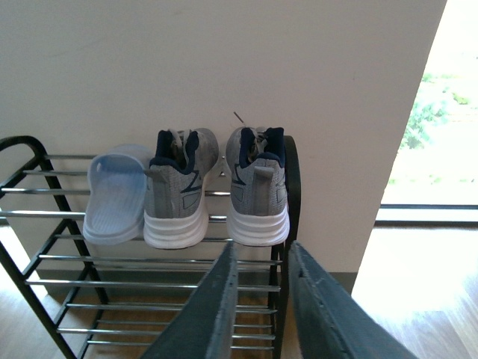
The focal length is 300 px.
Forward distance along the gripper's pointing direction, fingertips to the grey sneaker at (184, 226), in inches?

Approx. 7.9 inches

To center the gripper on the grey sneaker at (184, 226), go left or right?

Left

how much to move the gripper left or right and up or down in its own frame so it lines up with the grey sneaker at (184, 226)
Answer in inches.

2.8 inches to the left, 5.8 inches down

